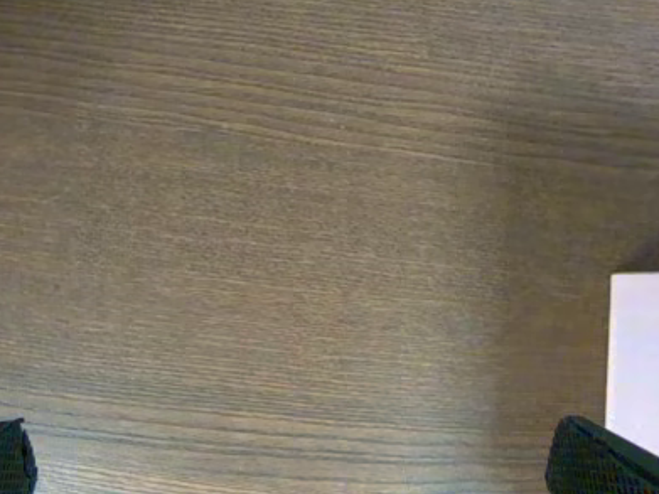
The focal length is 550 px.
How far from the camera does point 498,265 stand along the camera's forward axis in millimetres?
277

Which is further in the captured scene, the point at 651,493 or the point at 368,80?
the point at 368,80

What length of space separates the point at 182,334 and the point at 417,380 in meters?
0.119

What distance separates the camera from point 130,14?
11.11 inches

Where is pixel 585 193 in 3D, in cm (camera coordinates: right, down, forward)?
(12.7, -2.7, 28.0)

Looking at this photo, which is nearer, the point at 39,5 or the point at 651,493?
the point at 651,493

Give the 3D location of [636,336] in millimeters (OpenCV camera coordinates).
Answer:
(138, 40, 253)

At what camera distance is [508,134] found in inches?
11.08

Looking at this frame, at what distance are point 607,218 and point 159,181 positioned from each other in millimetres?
226

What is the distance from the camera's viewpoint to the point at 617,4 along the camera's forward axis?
0.286 metres

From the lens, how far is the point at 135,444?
0.269m

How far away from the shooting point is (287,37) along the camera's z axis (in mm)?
283

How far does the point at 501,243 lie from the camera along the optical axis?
27.8 centimetres

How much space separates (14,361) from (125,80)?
0.514ft

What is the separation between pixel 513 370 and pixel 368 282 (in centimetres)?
8.3

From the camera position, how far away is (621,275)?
26.9 centimetres

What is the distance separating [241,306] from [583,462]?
20.5 centimetres

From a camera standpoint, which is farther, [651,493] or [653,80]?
[653,80]

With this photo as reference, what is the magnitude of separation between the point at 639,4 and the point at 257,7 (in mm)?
194

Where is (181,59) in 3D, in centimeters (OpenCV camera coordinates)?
(-7.7, -9.7, 28.1)

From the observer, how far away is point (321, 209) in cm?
27.8
